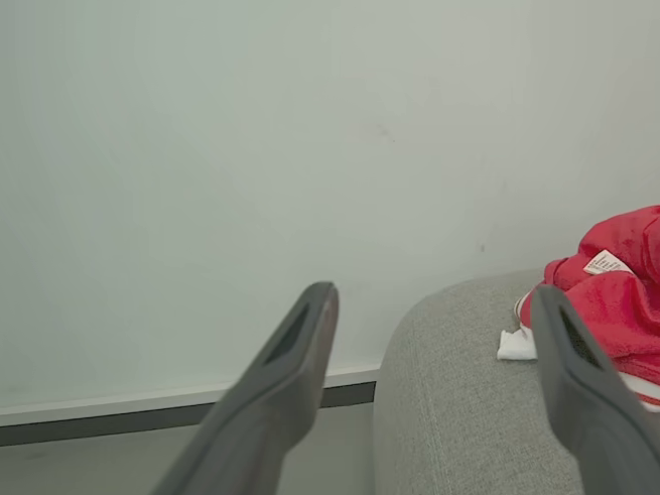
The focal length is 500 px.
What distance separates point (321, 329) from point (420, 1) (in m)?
0.549

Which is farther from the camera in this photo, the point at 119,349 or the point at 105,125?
the point at 119,349

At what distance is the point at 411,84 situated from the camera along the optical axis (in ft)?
1.930

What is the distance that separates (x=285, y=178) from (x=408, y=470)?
0.418m

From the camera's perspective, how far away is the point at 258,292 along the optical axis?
28.22 inches

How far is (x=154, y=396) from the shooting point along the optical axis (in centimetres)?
79.0

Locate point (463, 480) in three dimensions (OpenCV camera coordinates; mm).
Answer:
(74, 133, 266)

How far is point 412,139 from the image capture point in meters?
0.615

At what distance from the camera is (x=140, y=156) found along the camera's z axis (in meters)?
0.644

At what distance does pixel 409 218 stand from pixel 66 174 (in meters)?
0.413

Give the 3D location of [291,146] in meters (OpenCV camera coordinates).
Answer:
(-0.044, -0.122, 0.629)

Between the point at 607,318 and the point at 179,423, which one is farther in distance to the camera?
the point at 179,423

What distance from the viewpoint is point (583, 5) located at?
53.4 centimetres

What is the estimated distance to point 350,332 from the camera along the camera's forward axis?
739mm

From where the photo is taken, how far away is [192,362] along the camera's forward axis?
0.771 m

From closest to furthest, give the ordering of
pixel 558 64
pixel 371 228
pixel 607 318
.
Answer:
pixel 607 318 < pixel 558 64 < pixel 371 228

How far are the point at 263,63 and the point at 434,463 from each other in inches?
18.60

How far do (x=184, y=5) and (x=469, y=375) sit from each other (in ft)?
1.602

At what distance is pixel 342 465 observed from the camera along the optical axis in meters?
0.694

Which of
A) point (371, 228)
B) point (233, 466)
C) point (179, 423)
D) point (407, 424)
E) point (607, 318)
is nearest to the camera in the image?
point (233, 466)

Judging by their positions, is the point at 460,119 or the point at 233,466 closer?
the point at 233,466

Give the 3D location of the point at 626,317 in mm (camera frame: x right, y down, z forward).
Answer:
(161, 38, 244)

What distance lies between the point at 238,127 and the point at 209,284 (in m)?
0.220
